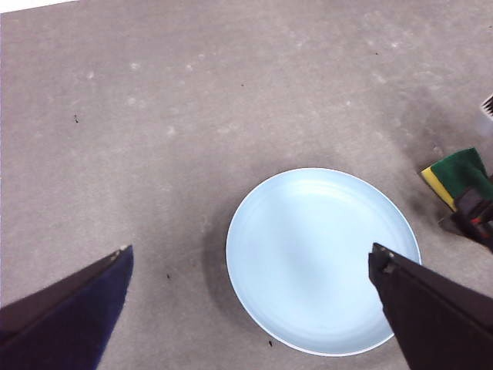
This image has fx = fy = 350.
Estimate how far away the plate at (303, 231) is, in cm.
39.3
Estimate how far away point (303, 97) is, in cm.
52.2
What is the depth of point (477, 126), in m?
0.498
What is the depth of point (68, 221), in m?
0.405
